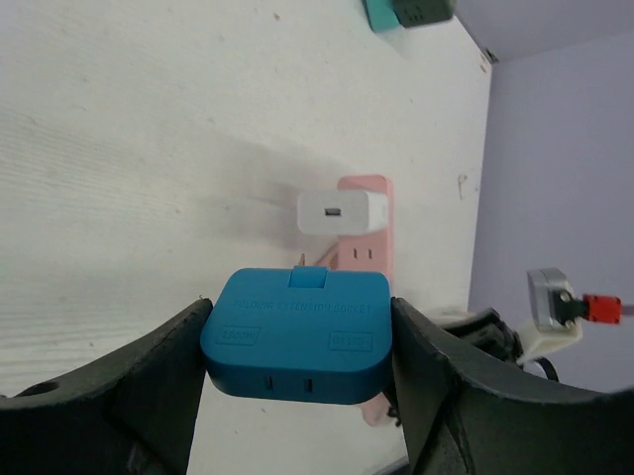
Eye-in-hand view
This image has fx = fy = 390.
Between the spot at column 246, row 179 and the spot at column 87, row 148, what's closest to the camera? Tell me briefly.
The spot at column 87, row 148 sits closer.
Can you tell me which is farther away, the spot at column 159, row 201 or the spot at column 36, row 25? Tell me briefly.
Farther: the spot at column 159, row 201
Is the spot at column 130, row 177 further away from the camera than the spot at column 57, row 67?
Yep.
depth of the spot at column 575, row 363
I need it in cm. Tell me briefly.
Estimated at 65.1 centimetres.
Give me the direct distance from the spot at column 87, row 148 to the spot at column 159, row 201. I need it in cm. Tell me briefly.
Just about 5.6 centimetres.
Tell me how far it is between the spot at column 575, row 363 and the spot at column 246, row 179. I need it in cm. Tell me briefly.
Close to 64.5 centimetres.
